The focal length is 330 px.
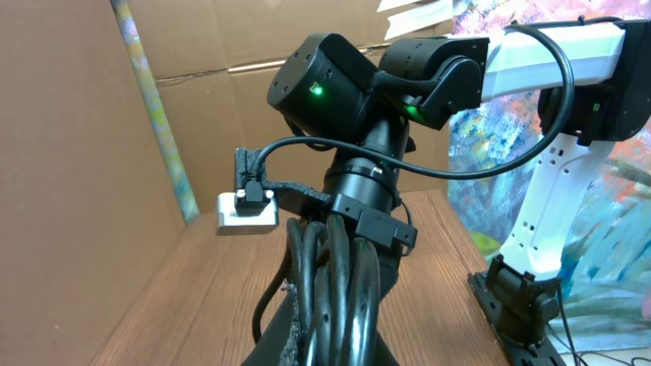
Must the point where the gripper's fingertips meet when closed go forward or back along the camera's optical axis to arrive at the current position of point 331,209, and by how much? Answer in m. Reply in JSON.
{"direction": "forward", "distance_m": 0.121}

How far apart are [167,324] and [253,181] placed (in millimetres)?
620

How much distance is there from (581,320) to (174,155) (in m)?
1.68

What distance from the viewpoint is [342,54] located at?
0.777 feet

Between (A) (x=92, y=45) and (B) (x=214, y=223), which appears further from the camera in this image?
(B) (x=214, y=223)

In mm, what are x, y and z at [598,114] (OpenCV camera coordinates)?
(292, -74, 351)

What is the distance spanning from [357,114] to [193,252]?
2.626 feet

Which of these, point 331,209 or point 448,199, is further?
point 448,199

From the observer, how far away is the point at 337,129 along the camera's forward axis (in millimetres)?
249

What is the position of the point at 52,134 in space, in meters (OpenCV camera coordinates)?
(-0.495, -0.088, 0.591)

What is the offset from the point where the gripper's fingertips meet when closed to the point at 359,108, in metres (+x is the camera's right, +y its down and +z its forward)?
(0.026, -0.091, 0.155)

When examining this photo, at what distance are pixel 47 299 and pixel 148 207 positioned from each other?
328 mm

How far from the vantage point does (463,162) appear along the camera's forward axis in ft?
3.36

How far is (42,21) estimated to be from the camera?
59.4 centimetres

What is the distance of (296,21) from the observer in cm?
84.3

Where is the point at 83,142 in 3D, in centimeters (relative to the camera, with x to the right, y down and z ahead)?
(-49.0, -8.2, 66.2)

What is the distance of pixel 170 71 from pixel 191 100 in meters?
0.09

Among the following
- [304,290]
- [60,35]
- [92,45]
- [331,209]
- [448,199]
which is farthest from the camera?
[448,199]

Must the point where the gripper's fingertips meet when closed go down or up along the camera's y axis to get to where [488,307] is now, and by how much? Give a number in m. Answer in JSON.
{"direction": "down", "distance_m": 0.190}

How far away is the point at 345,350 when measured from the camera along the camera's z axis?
0.06 meters

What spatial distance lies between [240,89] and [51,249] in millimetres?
566

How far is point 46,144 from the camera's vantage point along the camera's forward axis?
578mm

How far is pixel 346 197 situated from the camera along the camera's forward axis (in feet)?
0.70

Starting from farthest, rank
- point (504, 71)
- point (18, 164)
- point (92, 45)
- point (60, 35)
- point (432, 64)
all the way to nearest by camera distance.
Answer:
point (92, 45) → point (60, 35) → point (18, 164) → point (504, 71) → point (432, 64)

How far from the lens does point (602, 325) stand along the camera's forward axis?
135.3 cm

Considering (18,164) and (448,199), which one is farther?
(448,199)

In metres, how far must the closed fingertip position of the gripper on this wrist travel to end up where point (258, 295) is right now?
0.69
